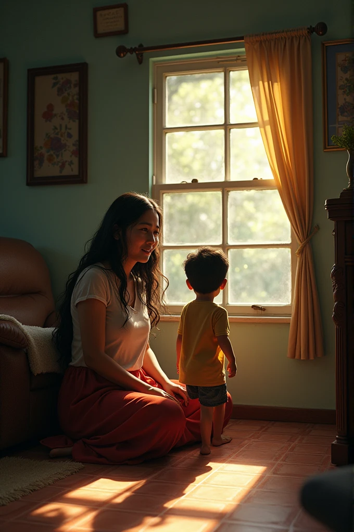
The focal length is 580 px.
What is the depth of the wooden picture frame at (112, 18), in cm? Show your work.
Edge pixels: (93, 20), (128, 20)
Real span ≈ 23.2 cm
Span in the image = 128 - 93 = 35 px
Distance = focal length * real span / span in the image = 580 * 23.2 / 35 = 384.5 cm
